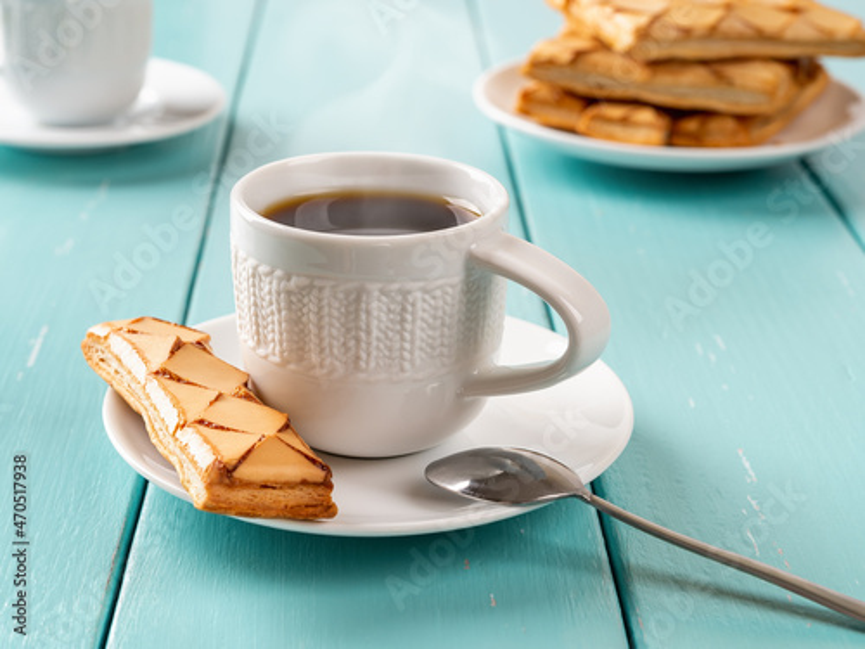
Operator: With the gripper opened to 16 cm, will the white ceramic cup at x=390, y=305 fit between the fingers? (yes/no)
Robot: yes
Operator: What's your best estimate of how long the spoon bowl at x=506, y=476 is? [centimetres] Just the number.
Robot: 4.4
Operator: Tell me the actual length of the cup rim at x=372, y=237. [centimetres] Just the number.
Robot: 7.7
